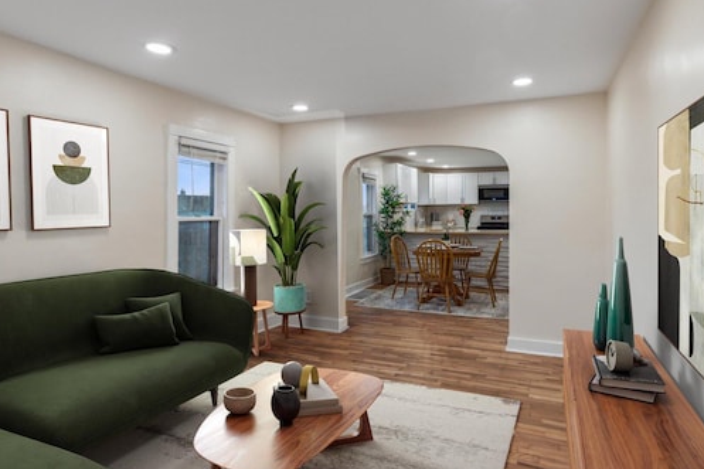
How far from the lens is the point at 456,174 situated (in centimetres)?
966

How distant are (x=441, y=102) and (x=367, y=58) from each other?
1.38 meters

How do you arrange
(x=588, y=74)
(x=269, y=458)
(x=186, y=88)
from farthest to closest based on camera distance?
(x=186, y=88), (x=588, y=74), (x=269, y=458)

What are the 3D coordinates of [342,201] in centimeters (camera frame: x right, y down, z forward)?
(-10, -38, 491)

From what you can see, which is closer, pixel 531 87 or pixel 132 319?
pixel 132 319

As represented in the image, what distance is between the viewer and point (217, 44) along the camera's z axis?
2764 millimetres

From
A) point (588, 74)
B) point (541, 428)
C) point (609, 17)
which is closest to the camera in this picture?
point (609, 17)

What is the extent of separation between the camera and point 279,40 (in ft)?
8.77

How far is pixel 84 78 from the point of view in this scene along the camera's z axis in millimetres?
3154

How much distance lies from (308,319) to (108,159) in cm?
277

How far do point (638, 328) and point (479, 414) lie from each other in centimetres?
114

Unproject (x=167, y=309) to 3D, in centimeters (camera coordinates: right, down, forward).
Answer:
(-124, 50, 305)

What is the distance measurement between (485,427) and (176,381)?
1876mm

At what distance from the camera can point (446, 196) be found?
31.9ft

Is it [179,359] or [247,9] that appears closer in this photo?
[247,9]

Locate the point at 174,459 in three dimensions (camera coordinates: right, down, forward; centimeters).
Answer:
(-95, 122, 248)

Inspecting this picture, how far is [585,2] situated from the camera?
2029mm

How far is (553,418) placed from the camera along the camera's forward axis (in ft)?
9.01

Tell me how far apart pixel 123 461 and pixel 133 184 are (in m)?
1.99

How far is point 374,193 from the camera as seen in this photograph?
7817 millimetres

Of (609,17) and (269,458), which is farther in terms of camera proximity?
(609,17)

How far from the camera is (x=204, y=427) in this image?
2.03m

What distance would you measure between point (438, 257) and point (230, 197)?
2808 mm
